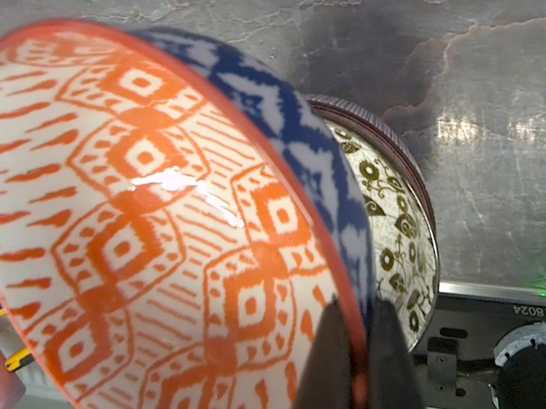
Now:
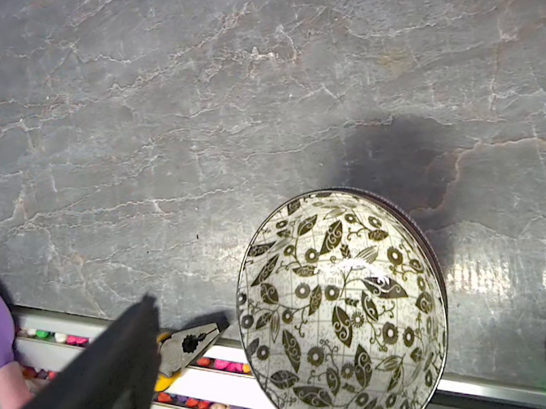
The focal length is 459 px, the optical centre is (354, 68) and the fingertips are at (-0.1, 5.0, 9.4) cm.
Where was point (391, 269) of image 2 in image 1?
[364, 184]
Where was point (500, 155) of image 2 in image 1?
[501, 41]
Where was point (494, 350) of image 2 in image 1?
[480, 253]
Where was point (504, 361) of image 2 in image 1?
[491, 263]
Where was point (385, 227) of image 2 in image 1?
[355, 139]
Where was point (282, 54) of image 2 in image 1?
out of view
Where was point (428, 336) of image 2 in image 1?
[411, 264]
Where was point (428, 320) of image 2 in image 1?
[411, 246]
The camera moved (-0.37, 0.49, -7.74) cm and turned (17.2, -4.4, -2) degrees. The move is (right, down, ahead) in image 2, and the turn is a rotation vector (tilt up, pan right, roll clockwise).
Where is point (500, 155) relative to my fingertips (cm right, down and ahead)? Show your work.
In image 1: (501, 41)
Lens distortion: small
Corrected for the turn = (501, 41) rotated by (-17.2, 4.4, 2) degrees = (545, 189)
Disparity in x = 545 - 500 = 45 px
Pixels from centre = 545 - 354 = 191 px
Depth = (focal length × move right - pixels from centre × move ahead) / disparity = (459 × (-0.37) - 191 × (-7.74)) / 45 = (-169.83 - (-1478.34)) / 45 = 1308.51 / 45 = 29.1 cm
Right of the camera ≈ 9.2 cm
Down from the camera ≈ 5.2 cm
From the fingertips = (right, down, depth) - fingertips = (9.2, 5.2, 29.1) - (-0.1, 5.0, 9.4) = (9.3, 0.2, 19.7) cm
If I closed now, would that point be between the fingertips? no
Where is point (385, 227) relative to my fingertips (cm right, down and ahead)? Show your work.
In image 1: (355, 139)
Lens distortion: small, but non-square pixels can throw off triangulation
Depth ≈ 27.3 cm
Right of the camera ≈ 1.8 cm
Down from the camera ≈ 8.9 cm
From the fingertips = (right, down, depth) - fingertips = (1.8, 8.9, 27.3) - (-0.1, 5.0, 9.4) = (1.9, 3.9, 17.9) cm
If I closed now, would that point be between the fingertips? no
